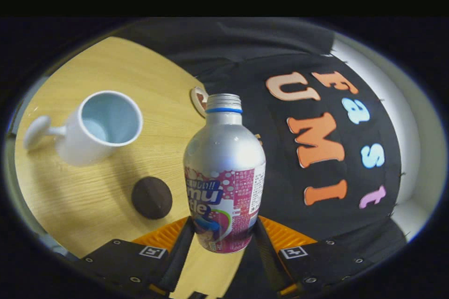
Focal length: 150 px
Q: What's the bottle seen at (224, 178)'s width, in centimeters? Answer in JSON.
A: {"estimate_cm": 6.1}
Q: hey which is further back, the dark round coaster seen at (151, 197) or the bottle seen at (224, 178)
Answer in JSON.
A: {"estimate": "dark round coaster"}
